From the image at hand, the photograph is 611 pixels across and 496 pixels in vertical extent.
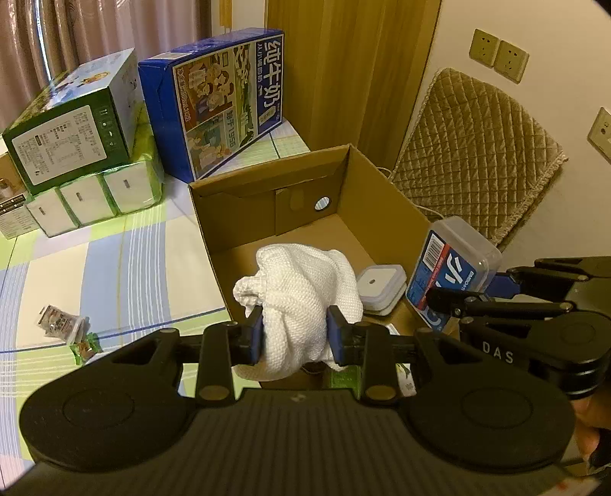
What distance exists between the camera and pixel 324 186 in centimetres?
39.4

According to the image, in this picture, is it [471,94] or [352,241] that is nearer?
[352,241]

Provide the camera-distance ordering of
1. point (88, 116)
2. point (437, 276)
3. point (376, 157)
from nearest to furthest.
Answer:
point (437, 276) < point (88, 116) < point (376, 157)

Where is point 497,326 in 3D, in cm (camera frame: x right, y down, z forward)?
(9.7, 4.1, 11.0)

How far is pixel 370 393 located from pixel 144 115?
0.593m

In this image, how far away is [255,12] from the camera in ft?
1.638

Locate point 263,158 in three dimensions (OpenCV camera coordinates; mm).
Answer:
(-68, -164, 543)

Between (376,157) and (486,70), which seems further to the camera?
(376,157)

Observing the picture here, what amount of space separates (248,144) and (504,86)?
0.647m

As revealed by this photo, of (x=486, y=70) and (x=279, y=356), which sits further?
(x=486, y=70)

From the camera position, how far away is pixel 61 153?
29.8cm

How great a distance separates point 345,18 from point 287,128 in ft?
1.037

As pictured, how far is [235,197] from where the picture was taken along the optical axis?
0.332 meters

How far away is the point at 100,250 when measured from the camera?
382mm

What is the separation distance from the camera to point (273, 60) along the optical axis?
482 mm

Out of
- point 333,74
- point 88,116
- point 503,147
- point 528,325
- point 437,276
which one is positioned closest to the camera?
point 528,325

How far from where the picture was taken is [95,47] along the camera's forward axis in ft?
2.663

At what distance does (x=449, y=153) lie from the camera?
0.674 meters

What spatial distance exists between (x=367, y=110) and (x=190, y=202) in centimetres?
58.8

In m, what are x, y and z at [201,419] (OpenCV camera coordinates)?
(-0.021, 0.038, 0.050)

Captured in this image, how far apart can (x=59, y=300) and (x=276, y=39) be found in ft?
1.969

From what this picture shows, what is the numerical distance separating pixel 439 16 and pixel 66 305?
1.098 metres

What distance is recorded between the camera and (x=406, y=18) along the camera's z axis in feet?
1.810
